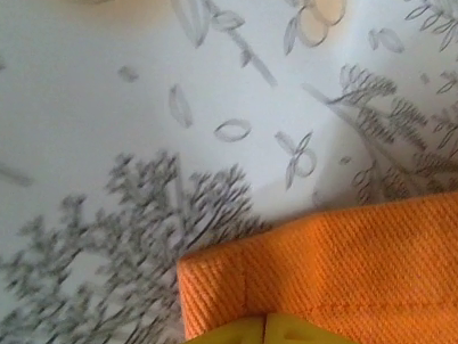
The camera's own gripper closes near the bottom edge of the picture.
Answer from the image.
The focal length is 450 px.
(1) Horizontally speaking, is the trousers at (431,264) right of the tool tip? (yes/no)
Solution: Yes.
